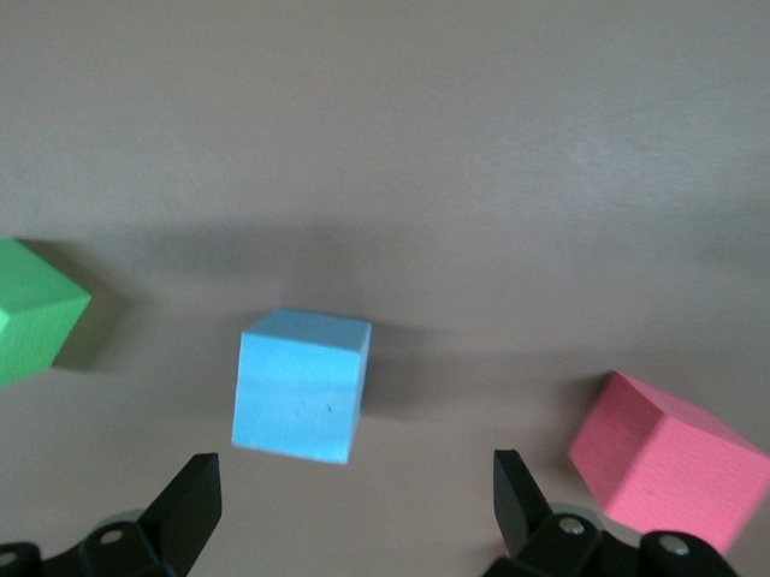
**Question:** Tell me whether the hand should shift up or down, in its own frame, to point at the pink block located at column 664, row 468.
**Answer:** down

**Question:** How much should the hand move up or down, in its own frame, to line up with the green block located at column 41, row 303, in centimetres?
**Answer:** up 4.2 cm

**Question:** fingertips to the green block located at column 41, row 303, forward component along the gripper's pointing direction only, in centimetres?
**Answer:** about 9.6 cm

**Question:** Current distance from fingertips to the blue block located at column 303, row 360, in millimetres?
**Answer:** about 73 mm

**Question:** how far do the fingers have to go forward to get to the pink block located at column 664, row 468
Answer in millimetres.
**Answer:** about 54 mm

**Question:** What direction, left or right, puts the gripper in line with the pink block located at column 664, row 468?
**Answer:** right

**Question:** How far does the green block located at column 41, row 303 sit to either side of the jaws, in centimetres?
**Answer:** left 17.8 cm

